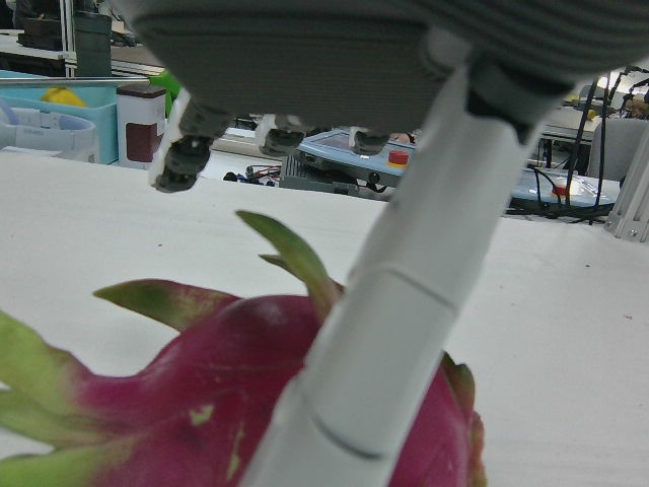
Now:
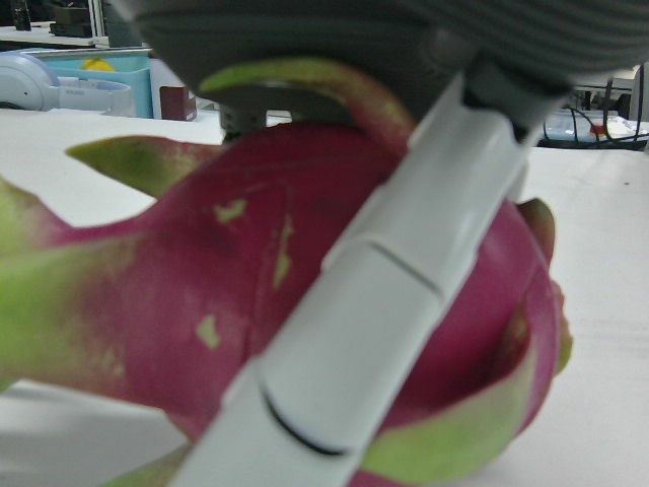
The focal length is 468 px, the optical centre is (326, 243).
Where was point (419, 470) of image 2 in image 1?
out of view
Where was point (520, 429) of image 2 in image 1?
out of view
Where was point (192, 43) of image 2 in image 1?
on the gripper
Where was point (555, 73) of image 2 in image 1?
on the gripper
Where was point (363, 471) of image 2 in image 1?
out of view
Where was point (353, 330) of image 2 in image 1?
out of view
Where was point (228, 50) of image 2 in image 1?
on the gripper
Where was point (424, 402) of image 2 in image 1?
out of view
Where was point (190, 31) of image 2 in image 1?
on the gripper
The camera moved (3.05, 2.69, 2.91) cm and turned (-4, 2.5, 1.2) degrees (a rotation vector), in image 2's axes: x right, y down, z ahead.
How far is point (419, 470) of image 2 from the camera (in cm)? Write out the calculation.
In image 1: out of view, so can't triangulate
Depth ≈ 8.8 cm
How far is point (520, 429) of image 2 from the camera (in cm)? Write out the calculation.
In image 1: out of view, so can't triangulate
Depth ≈ 9.4 cm
